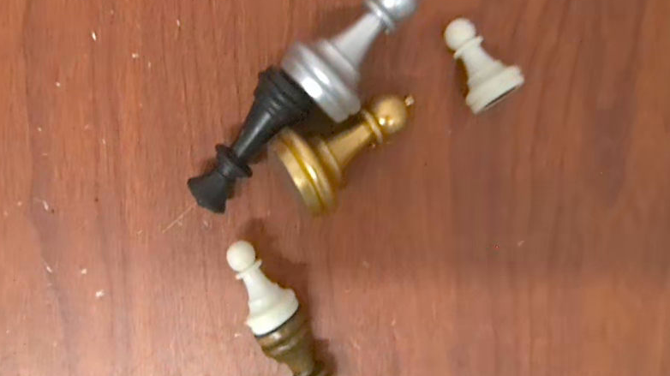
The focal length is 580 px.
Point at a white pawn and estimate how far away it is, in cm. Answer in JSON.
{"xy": [493, 80], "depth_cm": 15.3}
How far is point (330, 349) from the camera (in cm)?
17.4
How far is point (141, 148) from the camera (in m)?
0.174
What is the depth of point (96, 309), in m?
0.178
